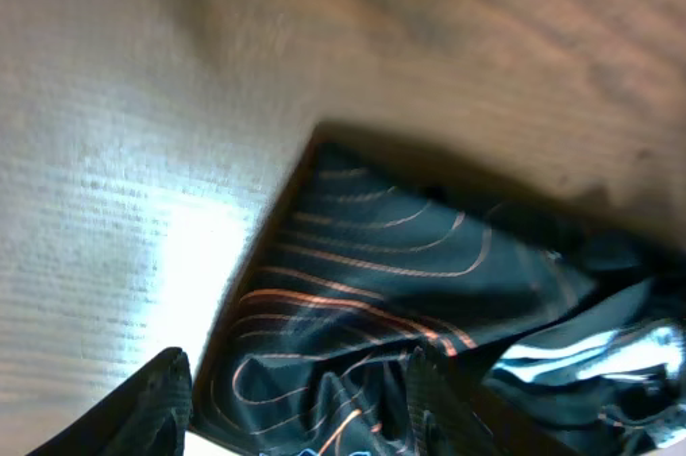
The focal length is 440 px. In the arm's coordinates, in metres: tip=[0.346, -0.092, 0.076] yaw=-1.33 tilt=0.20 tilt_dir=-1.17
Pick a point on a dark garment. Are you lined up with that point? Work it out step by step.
Dark garment: at (400, 269)
Spot straight below the gripper: (256, 208)
Error right in the picture ≈ 0.048 m
Error up in the picture ≈ -0.013 m
Picture right, in the arm's axes = (cos(yaw), sin(yaw)) = (cos(-1.33), sin(-1.33)) = (0.238, -0.971)
Picture up, in the arm's axes = (-sin(yaw), cos(yaw)) = (0.971, 0.238)
Move = error right × picture right + error up × picture up = 0.048 × (0.238, -0.971) + (-0.013) × (0.971, 0.238) = (-0.001, -0.050) m
Target = tip + move = (0.346, -0.092) + (-0.001, -0.050) = (0.345, -0.142) m
Length of the move = √((-0.001)² + (-0.050)²) = 0.050 m
Lined up (within 0.02 m)? 0.050 ≥ 0.02, so no
